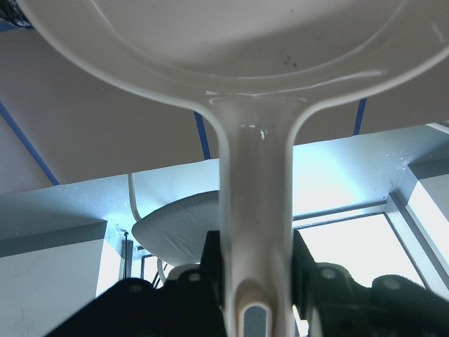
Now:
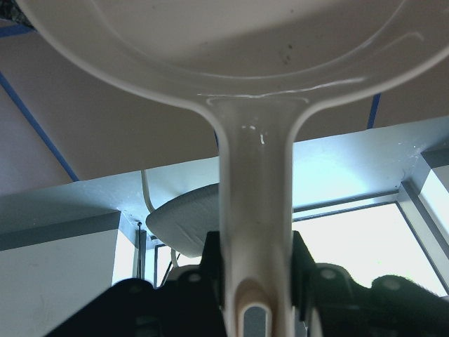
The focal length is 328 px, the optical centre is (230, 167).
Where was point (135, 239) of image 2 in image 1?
[122, 250]
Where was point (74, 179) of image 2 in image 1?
[54, 183]
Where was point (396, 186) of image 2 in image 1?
[383, 197]
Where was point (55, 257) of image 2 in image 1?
[38, 268]
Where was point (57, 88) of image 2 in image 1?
[37, 87]
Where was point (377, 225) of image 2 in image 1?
[366, 236]
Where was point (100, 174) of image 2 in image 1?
[82, 178]
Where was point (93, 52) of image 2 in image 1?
[60, 31]
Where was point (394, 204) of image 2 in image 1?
[382, 215]
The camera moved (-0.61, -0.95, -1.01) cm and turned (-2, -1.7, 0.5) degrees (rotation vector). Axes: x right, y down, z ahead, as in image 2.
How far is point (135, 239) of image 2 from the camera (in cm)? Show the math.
Match in image 1: (122, 250)
Lens distortion: small
Without the rotation = (122, 250) rotated by (2, 1.7, -0.5) degrees = (134, 238)
Parallax in x = 134 − 135 = -1 px, too small to triangulate
Depth ≈ 209.1 cm
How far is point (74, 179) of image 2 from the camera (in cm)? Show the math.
Match in image 1: (54, 183)
Lens distortion: small
Without the rotation = (54, 183) rotated by (2, 1.7, -0.5) degrees = (67, 173)
Parallax in x = 67 − 74 = -7 px, too small to triangulate
Depth ≈ 52.2 cm
